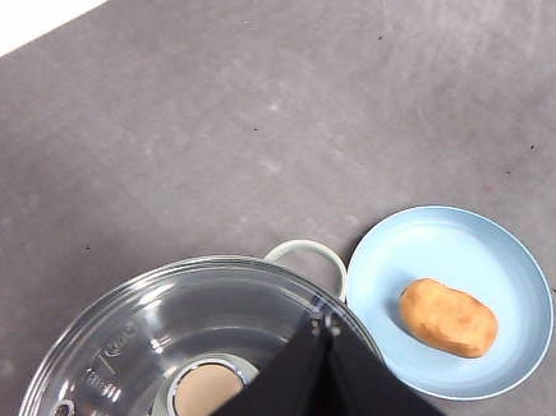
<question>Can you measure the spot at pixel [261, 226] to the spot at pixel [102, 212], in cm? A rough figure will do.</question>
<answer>17</answer>
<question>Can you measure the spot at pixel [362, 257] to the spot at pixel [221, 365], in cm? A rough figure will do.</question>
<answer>27</answer>
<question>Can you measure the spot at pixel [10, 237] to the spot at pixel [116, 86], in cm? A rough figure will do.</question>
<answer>22</answer>
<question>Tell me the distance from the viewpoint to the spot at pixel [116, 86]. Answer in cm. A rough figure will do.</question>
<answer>72</answer>
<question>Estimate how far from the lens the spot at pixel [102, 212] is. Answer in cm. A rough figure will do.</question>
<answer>63</answer>
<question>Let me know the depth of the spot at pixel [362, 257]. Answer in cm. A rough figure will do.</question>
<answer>59</answer>
